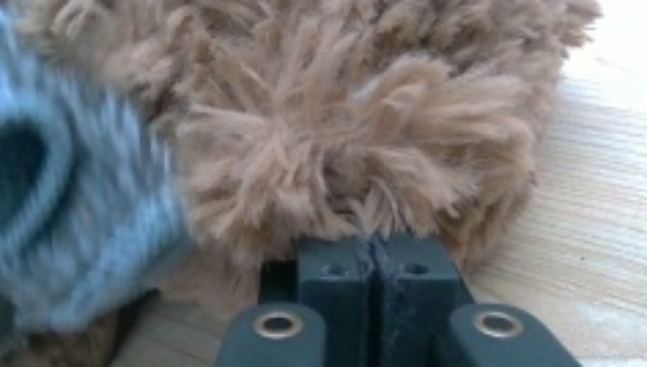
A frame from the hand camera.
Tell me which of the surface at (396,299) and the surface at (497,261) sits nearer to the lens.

The surface at (396,299)

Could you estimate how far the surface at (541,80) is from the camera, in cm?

11 centimetres

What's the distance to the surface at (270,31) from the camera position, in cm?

9 centimetres

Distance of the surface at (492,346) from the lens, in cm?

7 centimetres

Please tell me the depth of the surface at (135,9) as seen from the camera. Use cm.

9 centimetres

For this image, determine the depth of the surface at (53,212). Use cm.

10 centimetres

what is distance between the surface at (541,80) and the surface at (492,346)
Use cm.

6 centimetres

